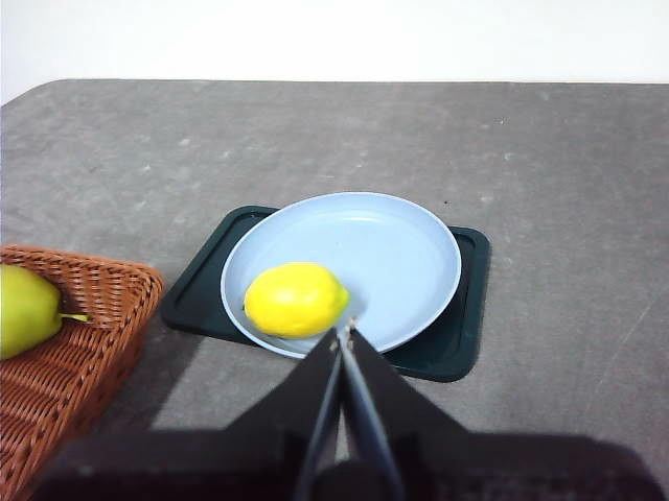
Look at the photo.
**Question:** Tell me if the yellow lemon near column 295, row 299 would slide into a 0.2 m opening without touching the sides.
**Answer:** yes

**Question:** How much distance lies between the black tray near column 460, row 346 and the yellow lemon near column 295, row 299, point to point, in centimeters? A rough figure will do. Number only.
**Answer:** 13

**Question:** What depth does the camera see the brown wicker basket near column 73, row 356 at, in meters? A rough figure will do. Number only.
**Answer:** 0.39

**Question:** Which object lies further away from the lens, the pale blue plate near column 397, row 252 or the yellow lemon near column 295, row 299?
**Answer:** pale blue plate

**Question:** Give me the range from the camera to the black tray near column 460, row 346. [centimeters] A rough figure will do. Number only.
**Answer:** 35

